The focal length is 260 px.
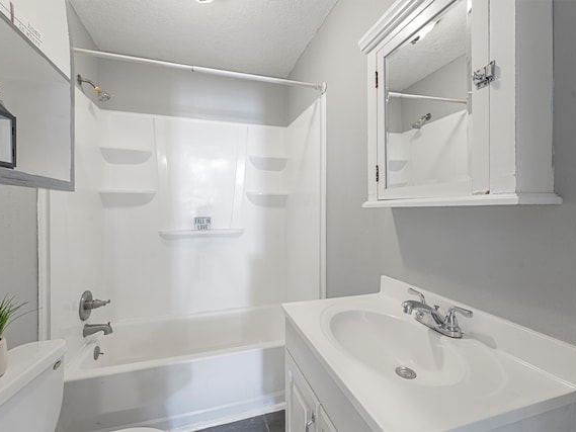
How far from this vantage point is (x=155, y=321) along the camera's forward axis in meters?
2.09

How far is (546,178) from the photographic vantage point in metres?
0.62

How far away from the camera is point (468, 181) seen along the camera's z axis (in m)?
0.71

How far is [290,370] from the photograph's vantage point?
1.00 metres

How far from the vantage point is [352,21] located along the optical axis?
140 cm

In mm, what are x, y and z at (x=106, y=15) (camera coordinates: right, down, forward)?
(-1137, -1254, 1578)

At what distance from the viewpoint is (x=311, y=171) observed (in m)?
1.94

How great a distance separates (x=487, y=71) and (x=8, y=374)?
1528mm

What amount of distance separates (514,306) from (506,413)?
0.31 m

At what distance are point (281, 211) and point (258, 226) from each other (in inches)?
10.6

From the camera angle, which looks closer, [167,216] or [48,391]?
[48,391]

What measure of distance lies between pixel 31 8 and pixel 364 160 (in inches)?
57.0

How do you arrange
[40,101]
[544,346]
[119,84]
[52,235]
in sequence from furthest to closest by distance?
[119,84] > [52,235] > [40,101] > [544,346]

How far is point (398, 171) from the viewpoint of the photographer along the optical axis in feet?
3.25

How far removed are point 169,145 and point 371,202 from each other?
182 centimetres

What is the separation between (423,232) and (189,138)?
1.97m

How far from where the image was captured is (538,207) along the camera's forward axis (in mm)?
654

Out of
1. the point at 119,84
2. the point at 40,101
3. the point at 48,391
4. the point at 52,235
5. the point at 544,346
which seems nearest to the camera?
the point at 544,346

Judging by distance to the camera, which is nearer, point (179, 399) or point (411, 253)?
point (411, 253)

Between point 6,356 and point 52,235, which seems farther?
point 52,235

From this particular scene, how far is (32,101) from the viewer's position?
1.00m

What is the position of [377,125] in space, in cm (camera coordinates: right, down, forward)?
(36, -36, 106)

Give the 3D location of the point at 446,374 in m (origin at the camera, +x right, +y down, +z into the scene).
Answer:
(0.44, 0.44, 0.74)
